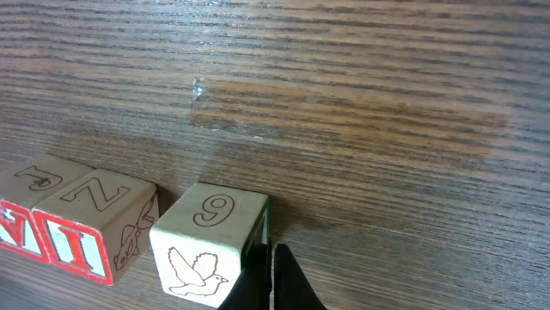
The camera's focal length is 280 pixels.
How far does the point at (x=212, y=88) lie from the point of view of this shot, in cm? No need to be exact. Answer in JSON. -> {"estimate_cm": 9}
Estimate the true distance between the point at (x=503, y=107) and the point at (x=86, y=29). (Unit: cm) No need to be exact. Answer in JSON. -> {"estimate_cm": 13}
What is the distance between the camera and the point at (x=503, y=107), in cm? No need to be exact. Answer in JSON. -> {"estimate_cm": 7}
